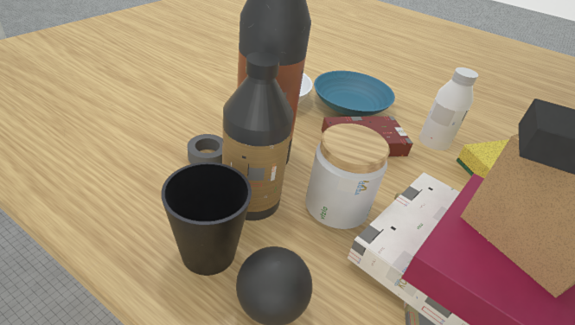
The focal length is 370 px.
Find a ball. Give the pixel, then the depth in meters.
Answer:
(274, 286), 0.291 meters

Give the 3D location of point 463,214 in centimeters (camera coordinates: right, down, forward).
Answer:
(16.3, 4.9, 35.4)

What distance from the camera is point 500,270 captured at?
315 millimetres

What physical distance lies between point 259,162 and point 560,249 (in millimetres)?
253

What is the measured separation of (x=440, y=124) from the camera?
1.805 feet

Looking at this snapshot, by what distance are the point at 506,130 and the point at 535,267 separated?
1.323ft

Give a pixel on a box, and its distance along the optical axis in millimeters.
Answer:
(550, 219), 289 millimeters

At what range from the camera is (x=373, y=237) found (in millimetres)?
371

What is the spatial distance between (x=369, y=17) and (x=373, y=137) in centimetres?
73.8

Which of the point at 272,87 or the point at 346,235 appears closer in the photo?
the point at 272,87

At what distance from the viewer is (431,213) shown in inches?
16.03

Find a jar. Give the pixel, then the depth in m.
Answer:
(346, 175), 0.374 m

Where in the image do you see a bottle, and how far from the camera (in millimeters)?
[449,110], 534 millimeters

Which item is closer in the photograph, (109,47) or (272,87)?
(272,87)

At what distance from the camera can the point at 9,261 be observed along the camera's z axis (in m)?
1.072

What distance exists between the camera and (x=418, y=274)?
0.322m

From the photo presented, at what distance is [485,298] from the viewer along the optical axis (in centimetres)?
29.2

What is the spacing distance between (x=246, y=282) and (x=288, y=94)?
0.703 feet

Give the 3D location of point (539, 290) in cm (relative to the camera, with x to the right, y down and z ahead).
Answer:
(20.1, 10.2, 30.4)

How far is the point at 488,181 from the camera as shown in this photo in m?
0.325

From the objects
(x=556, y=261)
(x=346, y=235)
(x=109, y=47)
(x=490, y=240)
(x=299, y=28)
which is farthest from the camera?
(x=109, y=47)
